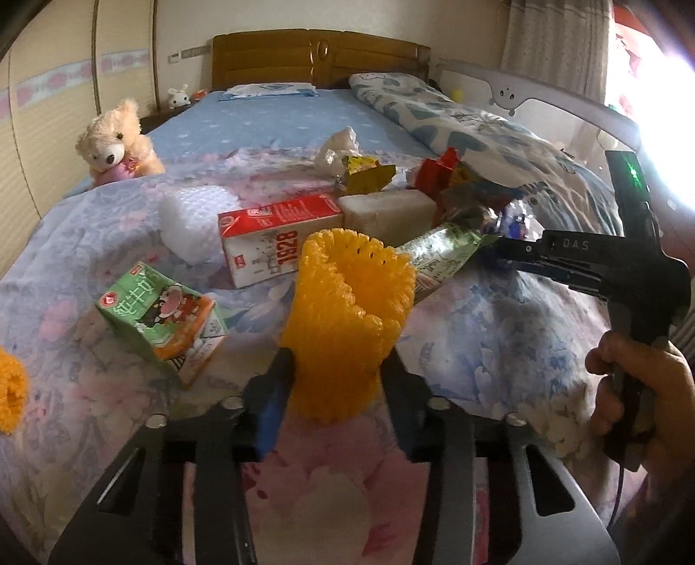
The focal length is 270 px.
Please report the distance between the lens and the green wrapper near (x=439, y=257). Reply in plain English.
The green wrapper near (x=439, y=257) has a depth from the camera of 17.4 cm.

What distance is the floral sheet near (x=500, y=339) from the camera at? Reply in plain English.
Measured from the camera, the floral sheet near (x=500, y=339) is 16.8 cm away.

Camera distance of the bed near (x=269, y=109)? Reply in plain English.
From the viewpoint of this photo, the bed near (x=269, y=109) is 106.4 cm away.

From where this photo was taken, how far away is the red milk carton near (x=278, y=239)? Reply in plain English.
In this image, the depth of the red milk carton near (x=278, y=239) is roughly 17.8 cm.

